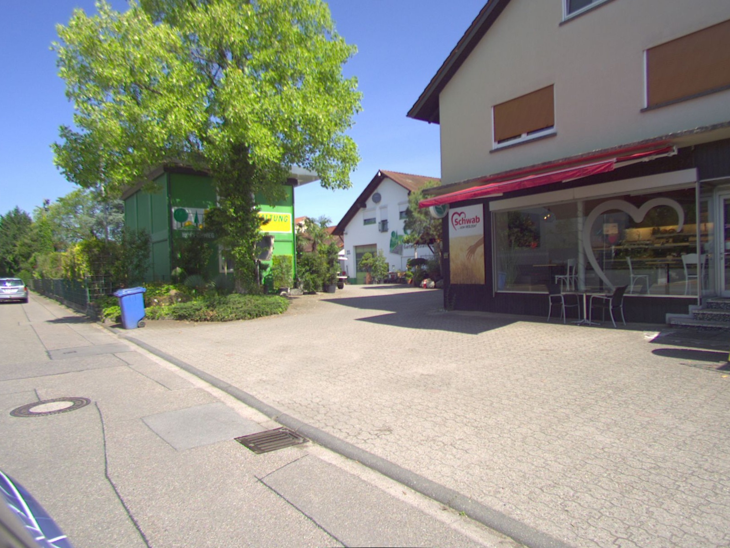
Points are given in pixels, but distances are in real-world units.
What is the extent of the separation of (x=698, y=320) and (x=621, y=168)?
11.4 ft

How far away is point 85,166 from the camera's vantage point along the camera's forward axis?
12.7 meters

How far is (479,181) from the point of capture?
11.3 m

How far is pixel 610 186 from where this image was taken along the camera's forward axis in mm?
9902

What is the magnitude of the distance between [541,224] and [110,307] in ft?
44.8

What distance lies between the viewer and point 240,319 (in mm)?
12703

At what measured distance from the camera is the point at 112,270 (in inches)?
709

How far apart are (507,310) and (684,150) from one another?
17.5 ft

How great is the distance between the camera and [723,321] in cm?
798

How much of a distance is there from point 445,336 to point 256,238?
9.04 meters

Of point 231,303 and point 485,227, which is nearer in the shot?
point 485,227

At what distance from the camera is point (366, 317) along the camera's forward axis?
40.1 feet

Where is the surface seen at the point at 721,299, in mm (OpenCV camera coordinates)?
(6954, 491, 8636)

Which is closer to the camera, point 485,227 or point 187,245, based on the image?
point 485,227

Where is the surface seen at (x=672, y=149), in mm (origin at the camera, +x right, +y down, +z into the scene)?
(6221, -2444, 8983)

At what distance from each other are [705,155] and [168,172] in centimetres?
1861

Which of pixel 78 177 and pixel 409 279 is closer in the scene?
pixel 78 177

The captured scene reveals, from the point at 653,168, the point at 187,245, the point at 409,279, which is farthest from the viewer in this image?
the point at 409,279

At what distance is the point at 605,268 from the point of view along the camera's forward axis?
1270 centimetres

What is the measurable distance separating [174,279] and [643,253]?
47.9 feet

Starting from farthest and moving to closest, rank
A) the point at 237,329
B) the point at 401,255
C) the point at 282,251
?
the point at 401,255
the point at 282,251
the point at 237,329

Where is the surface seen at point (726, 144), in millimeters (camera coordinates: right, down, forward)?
(6753, -2343, 8248)

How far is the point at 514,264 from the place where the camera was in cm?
1258
